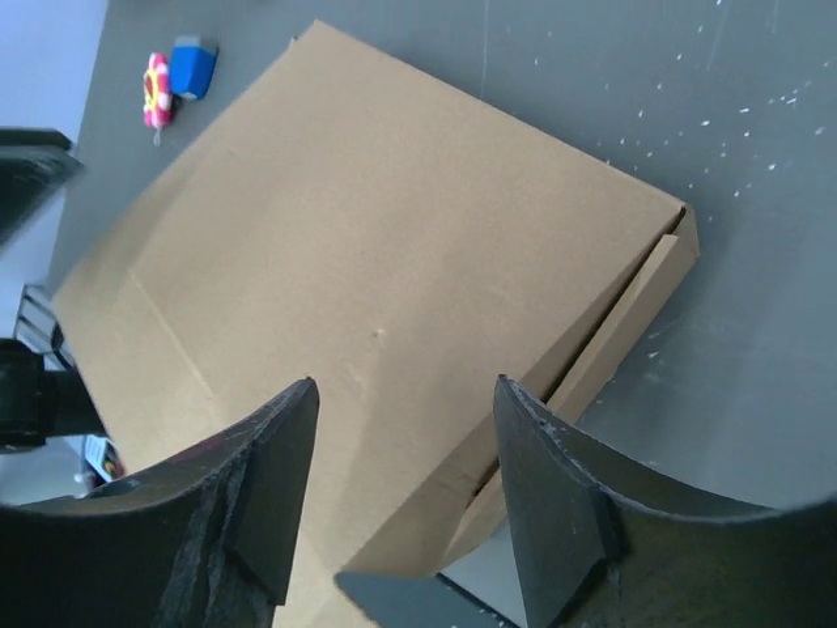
Please report the distance between the lens and the box located at (364, 232). Answer in a sentence.
It's roughly 23.1 cm from the lens.

In the left-right direction, how far is the box located at (364, 232) from the fingers? Tell me briefly.
Approximately 2.0 cm to the left.

